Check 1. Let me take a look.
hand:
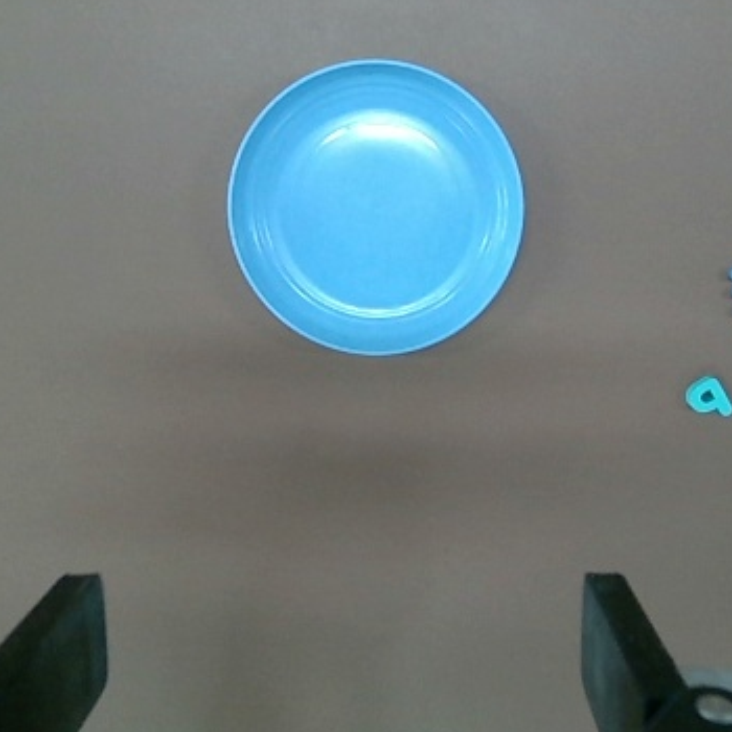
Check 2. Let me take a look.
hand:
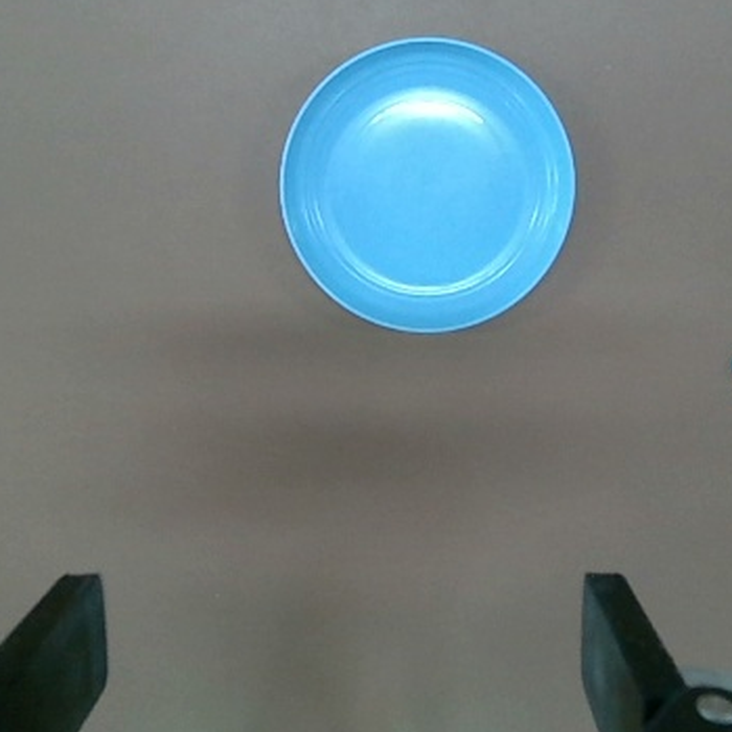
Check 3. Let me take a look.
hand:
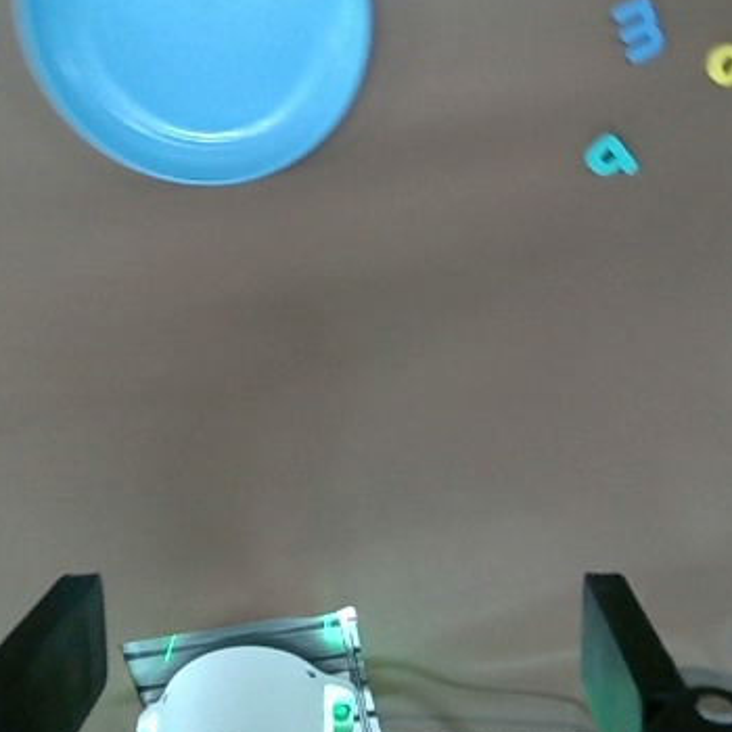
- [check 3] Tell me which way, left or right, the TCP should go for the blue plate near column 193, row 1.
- Left, I think.
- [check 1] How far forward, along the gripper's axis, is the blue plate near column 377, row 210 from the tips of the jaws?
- Estimated 405 millimetres.
